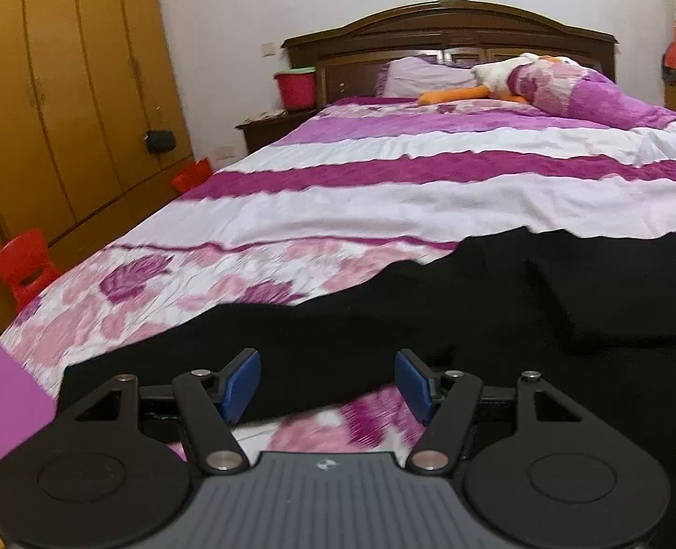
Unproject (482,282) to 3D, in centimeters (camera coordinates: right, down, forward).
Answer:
(12.7, 0.7, 28.8)

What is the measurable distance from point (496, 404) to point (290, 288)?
0.257m

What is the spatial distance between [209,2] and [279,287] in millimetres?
2517

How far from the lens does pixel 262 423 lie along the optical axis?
0.209 metres

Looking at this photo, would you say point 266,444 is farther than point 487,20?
No

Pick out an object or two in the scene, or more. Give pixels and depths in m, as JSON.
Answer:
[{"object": "rolled purple quilt", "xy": [581, 95], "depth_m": 0.803}, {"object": "pillow", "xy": [422, 76], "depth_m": 1.622}, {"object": "dark wooden headboard", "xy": [445, 34], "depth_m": 1.616}, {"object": "black garment", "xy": [375, 323], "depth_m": 0.239}]

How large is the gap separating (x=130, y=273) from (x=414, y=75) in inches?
69.52

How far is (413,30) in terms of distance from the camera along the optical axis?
5.404ft

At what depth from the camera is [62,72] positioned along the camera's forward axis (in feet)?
3.907

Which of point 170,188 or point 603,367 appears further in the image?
point 170,188

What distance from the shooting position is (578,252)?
29.8cm

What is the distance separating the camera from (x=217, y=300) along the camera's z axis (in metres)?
0.336

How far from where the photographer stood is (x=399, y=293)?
11.13 inches

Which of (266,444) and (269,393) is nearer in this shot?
(266,444)

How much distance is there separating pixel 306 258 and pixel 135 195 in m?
1.995

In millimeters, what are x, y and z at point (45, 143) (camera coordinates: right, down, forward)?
(-1469, -666, 1203)

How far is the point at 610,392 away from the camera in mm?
165

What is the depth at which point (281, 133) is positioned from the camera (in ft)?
6.077
